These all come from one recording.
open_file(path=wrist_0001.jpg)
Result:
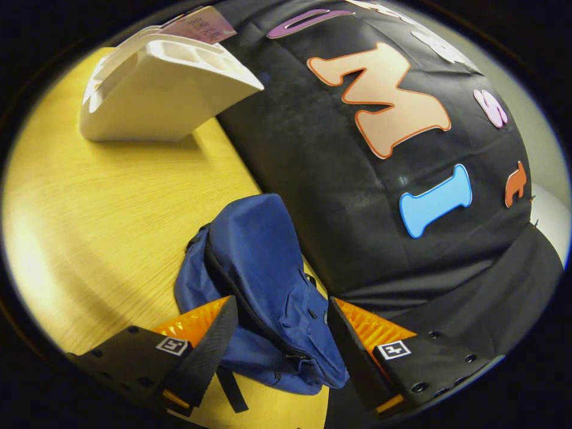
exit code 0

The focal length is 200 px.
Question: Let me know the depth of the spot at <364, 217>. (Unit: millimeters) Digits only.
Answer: 526

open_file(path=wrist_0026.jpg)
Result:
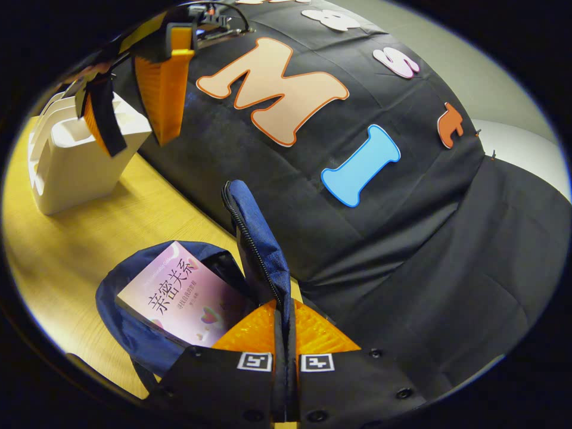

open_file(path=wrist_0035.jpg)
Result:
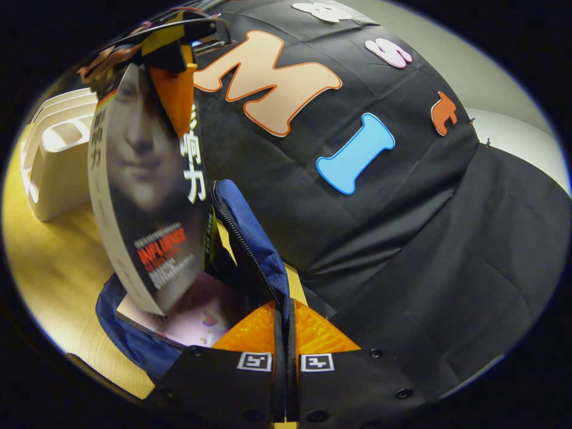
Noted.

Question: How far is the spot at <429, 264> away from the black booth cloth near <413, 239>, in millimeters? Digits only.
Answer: 158

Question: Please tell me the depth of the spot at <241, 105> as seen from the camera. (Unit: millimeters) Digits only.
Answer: 449

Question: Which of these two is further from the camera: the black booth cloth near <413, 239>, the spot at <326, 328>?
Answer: black booth cloth near <413, 239>

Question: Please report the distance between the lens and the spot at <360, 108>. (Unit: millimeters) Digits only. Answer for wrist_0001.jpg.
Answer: 407

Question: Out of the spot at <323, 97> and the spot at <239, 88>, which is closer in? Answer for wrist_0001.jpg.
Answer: spot at <239, 88>

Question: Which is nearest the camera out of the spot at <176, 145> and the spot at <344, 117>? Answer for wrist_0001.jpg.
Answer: spot at <176, 145>

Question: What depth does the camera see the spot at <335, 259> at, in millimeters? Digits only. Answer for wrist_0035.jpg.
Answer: 717

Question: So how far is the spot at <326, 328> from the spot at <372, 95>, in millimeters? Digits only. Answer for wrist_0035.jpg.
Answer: 667

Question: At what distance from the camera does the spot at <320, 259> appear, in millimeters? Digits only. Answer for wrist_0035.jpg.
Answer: 712

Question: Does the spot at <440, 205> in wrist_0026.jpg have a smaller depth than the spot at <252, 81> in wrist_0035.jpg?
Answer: no

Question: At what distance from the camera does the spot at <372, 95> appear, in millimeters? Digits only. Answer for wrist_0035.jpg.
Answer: 447

